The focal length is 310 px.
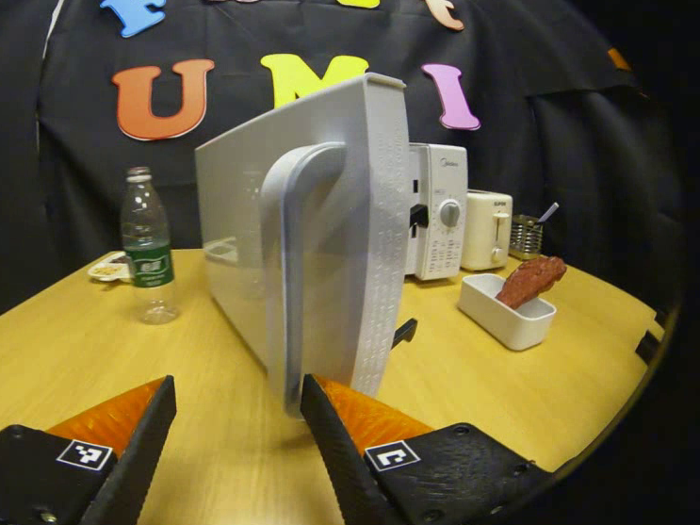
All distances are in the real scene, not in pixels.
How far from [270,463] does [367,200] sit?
19.7 cm

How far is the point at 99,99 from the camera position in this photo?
1.745 feet

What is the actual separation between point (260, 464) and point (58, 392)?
0.644 ft

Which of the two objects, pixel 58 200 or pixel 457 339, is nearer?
pixel 457 339

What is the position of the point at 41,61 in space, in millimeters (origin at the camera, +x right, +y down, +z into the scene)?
(-875, -755, 338)

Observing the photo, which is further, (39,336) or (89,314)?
(89,314)

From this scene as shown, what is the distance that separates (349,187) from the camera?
0.406ft

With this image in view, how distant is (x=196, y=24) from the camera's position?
583 mm

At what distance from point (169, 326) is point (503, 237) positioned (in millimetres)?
608

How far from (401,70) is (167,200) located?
929mm

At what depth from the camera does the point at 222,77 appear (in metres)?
0.678

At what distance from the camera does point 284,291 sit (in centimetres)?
12.0

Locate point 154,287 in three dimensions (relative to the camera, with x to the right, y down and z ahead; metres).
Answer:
(-0.233, 0.039, 0.306)

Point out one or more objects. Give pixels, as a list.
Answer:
- wooden table (496,386)

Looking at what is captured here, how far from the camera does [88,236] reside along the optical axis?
627 millimetres

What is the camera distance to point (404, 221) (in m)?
0.129

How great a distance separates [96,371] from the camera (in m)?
0.197

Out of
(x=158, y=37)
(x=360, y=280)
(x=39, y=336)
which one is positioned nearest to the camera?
(x=360, y=280)
